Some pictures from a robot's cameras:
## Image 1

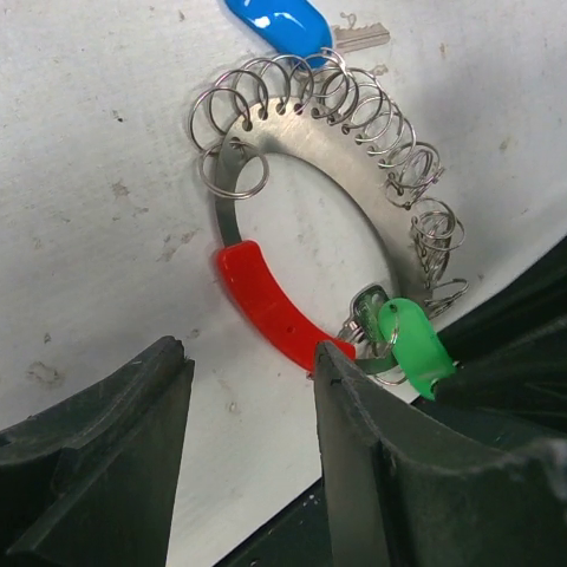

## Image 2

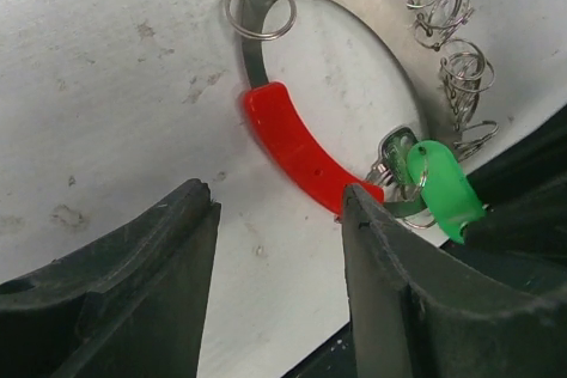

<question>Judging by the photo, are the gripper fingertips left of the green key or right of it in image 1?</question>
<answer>left</answer>
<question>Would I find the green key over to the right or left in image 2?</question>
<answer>right</answer>
